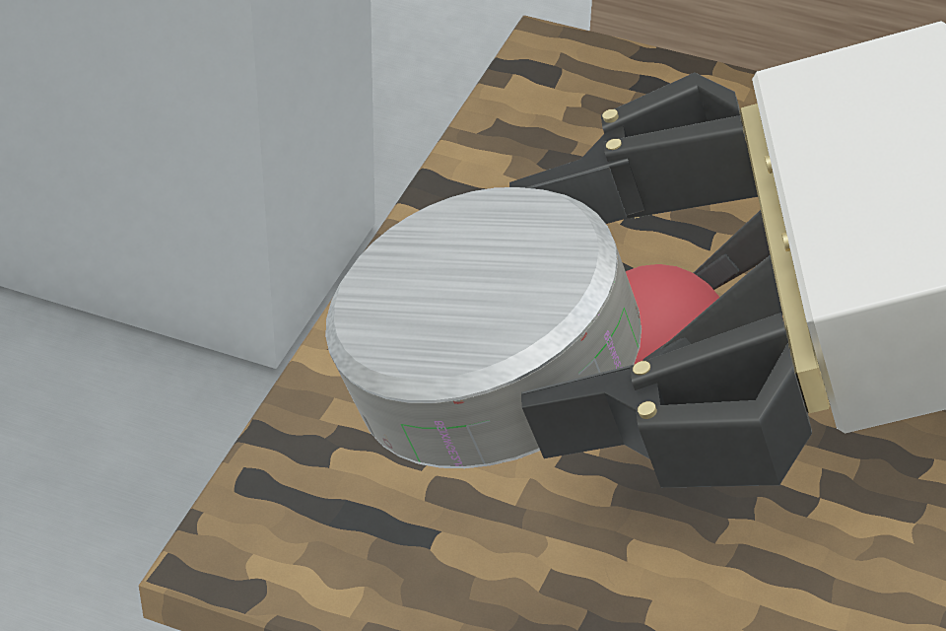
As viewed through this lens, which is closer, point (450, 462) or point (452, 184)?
point (450, 462)

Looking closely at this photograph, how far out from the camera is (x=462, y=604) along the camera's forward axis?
3.111 ft

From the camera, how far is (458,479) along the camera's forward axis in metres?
1.008

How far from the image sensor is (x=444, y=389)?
51.2 cm

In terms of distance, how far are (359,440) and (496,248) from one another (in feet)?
1.622

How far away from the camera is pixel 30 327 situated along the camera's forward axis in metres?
2.060

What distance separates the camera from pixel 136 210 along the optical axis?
1941mm

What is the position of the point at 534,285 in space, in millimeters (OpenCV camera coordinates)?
(17, -8, 528)

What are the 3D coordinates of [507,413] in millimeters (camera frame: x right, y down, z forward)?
(9, 26, 516)

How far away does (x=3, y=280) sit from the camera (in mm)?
2093

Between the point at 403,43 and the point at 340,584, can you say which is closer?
the point at 340,584

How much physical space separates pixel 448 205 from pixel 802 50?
0.971 meters

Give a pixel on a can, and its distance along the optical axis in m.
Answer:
(479, 321), 0.525 m

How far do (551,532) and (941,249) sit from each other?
1.710 ft

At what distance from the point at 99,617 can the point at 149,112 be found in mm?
473

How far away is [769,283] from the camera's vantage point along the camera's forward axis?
799 mm

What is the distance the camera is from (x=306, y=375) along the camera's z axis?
106.3 centimetres

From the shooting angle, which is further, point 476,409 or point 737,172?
point 737,172
